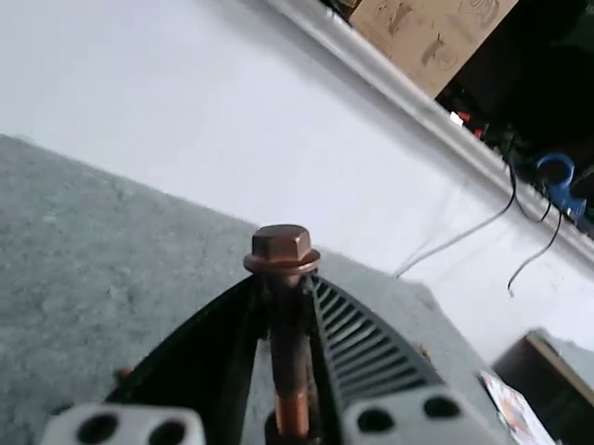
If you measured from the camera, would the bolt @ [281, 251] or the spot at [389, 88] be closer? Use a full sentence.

Between the bolt @ [281, 251] and the spot at [389, 88], the lens is nearest to the bolt @ [281, 251].

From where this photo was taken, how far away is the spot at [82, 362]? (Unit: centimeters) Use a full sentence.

The spot at [82, 362] lies at roughly 24.4 cm from the camera.

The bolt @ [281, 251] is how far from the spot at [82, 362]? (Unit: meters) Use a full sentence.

Taking depth into account, the spot at [82, 362] and the bolt @ [281, 251] are 0.191 m apart.

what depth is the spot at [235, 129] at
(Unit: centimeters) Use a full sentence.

The distance between the lens and the spot at [235, 129] is 47.9 cm.

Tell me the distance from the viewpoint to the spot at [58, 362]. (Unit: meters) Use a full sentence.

The z-distance from the camera to the spot at [58, 362] is 0.235 m.

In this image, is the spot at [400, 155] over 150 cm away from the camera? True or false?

False

